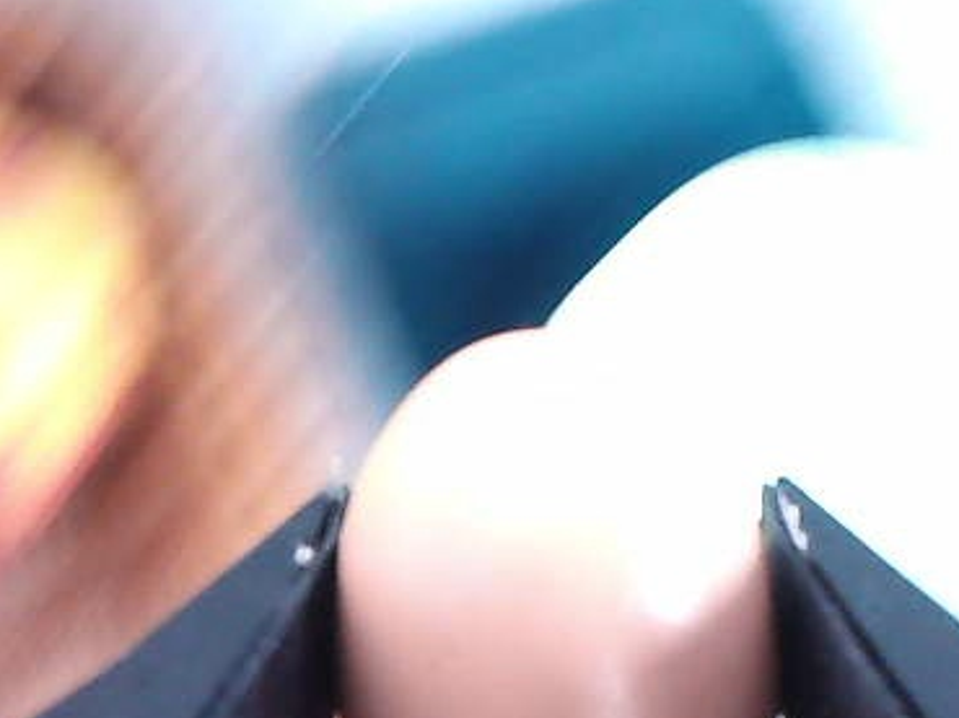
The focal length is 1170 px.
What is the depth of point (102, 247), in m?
0.249
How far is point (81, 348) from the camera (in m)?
0.240
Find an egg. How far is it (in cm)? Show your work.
Position in the image: (553, 587)
Edges: (340, 596), (768, 596)
Size in the image = 768 − 340 = 428 px
Physical size ≈ 4.0 cm
Depth = focal length × physical size / size in the image = 1170 × 4.0 / 428 = 10.9 cm
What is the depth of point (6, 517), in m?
0.239
